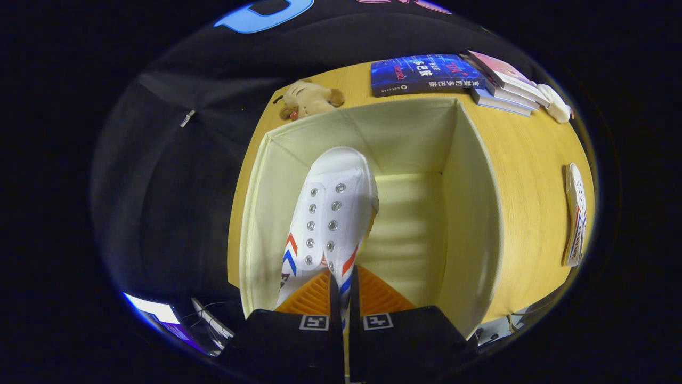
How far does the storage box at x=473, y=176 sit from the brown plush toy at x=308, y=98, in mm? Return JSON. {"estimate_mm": 392}
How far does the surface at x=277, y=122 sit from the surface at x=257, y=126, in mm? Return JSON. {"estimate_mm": 131}
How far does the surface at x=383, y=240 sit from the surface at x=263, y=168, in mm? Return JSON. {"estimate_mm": 211}
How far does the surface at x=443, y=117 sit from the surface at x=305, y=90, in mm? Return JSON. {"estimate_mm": 377}
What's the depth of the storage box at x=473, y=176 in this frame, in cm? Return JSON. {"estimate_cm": 11.5}
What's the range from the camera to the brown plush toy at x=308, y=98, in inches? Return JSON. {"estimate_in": 13.6}
